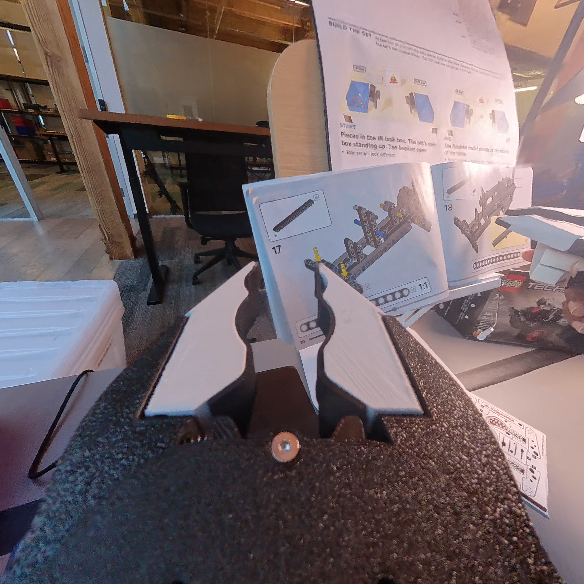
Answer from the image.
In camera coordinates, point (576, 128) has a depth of 41.4 cm.
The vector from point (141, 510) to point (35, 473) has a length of 31.7 cm.
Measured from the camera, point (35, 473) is 23.3 cm away.
